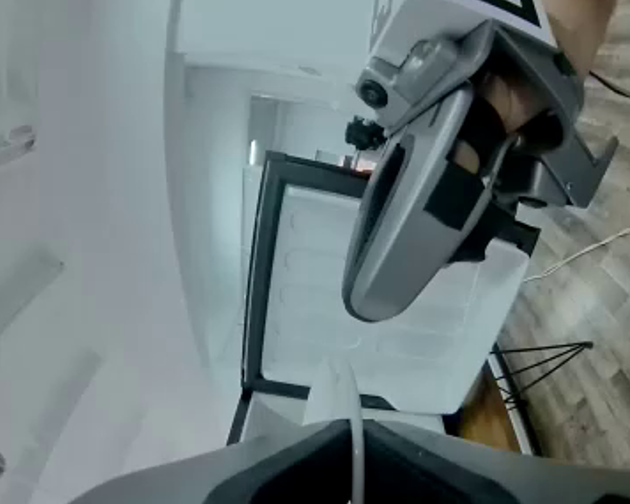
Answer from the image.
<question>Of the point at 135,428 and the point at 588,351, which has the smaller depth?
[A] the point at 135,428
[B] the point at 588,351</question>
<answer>B</answer>
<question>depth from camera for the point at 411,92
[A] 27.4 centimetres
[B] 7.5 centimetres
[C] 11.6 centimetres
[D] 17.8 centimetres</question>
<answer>C</answer>
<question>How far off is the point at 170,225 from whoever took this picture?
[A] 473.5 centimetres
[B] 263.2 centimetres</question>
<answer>B</answer>
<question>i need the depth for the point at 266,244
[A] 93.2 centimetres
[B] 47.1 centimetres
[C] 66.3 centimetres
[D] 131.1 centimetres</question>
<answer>B</answer>
